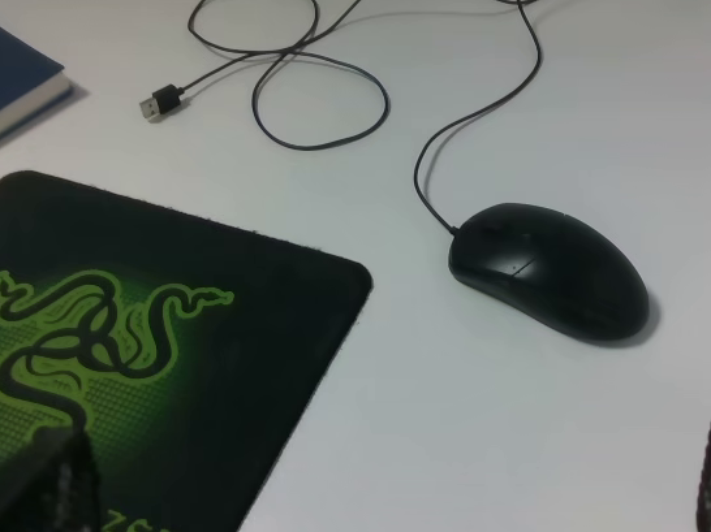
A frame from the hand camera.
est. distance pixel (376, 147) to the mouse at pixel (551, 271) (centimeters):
17.0
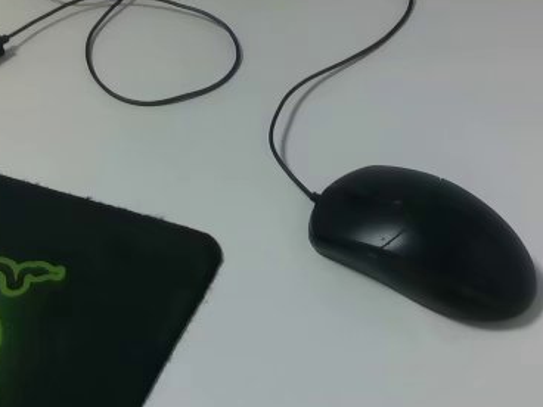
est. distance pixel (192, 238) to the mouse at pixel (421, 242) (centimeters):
12.0
